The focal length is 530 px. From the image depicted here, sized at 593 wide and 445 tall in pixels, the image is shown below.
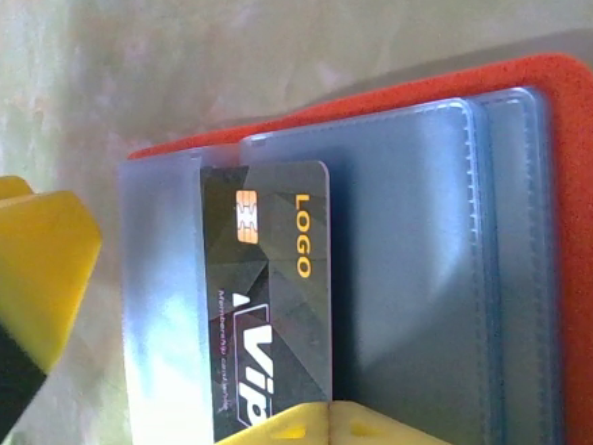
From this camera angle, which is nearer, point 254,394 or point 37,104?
point 254,394

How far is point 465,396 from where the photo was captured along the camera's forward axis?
0.08 metres

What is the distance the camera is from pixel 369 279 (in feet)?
0.31

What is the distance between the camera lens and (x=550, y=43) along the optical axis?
0.257 feet

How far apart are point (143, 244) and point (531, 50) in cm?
12.1

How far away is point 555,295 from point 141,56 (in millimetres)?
146

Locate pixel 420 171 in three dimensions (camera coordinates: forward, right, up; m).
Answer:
(0.083, 0.020, 0.008)

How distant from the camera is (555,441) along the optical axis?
0.247 ft

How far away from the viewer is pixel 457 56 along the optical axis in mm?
90

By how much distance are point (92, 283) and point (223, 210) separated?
11.5 centimetres

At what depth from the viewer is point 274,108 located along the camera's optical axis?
4.93 inches

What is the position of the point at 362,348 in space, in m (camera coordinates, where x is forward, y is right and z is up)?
(0.096, 0.012, -0.023)

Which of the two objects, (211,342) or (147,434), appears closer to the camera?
(211,342)

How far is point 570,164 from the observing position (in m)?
0.07

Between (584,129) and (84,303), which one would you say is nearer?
(584,129)

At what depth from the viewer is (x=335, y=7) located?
11.0 cm

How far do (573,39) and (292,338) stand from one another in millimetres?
70
